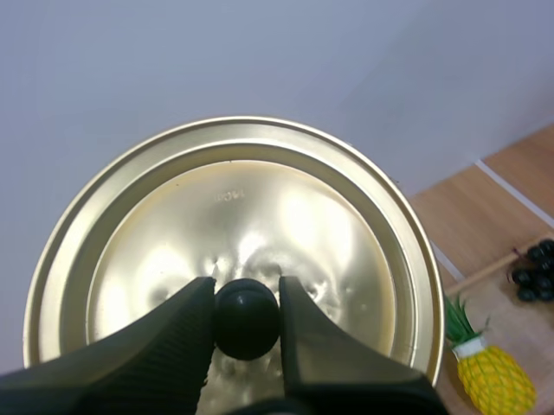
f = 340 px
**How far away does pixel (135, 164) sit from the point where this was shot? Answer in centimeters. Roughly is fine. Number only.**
15

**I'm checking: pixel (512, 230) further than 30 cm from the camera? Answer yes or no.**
Yes.

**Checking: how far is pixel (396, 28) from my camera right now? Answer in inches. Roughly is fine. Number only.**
11

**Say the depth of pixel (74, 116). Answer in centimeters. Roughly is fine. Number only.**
21

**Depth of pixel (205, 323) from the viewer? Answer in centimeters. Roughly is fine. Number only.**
11

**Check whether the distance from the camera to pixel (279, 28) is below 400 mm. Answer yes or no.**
Yes.

